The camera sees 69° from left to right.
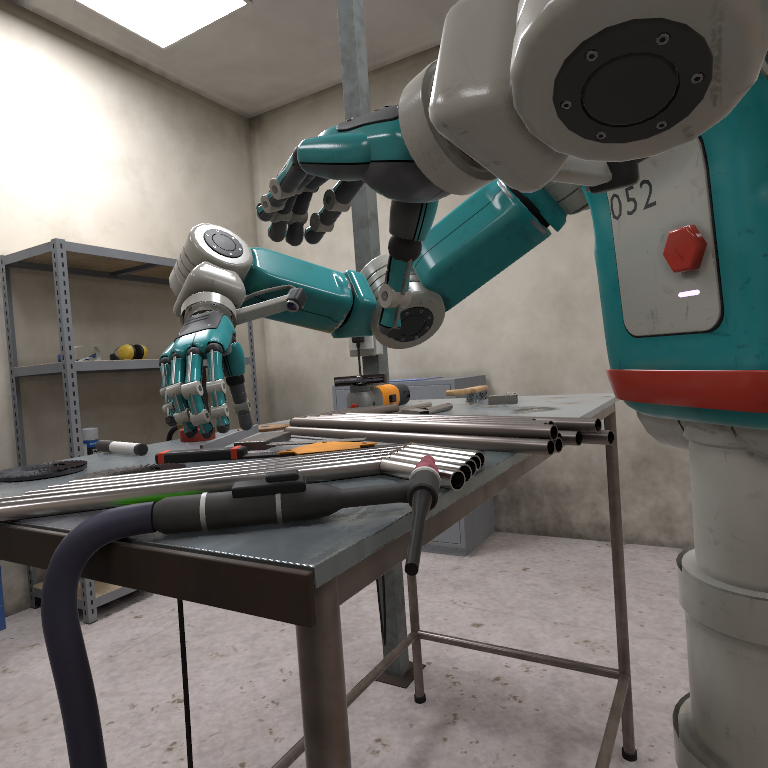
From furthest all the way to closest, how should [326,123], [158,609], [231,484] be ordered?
[326,123] → [158,609] → [231,484]

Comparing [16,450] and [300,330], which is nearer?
[16,450]

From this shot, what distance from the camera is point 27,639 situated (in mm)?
2213

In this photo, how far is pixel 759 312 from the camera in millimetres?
321

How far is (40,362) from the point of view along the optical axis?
2624 millimetres

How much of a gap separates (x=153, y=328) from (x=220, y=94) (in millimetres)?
1611

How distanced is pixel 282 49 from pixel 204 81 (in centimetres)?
59.6

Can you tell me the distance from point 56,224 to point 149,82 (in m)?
1.12

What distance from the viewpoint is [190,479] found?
483mm

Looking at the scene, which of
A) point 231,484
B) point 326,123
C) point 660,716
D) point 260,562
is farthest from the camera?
point 326,123

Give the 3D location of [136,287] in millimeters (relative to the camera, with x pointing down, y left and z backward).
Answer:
(-536, 1374, -3086)

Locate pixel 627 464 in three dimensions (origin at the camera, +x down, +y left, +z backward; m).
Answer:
(0.407, -1.231, -2.809)

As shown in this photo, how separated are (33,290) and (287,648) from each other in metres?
2.00

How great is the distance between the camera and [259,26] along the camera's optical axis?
2.90 metres

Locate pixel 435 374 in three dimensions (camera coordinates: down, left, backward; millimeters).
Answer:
(-57, -307, -3314)

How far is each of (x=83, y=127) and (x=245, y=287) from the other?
301.4cm

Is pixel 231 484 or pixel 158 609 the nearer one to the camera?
pixel 231 484

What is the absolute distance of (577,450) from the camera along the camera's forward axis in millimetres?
2928

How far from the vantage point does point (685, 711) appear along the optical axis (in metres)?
0.46

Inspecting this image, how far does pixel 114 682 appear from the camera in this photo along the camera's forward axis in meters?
1.85

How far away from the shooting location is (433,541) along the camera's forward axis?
9.456 feet

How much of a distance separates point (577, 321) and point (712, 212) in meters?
2.69

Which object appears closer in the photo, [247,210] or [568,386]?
[568,386]
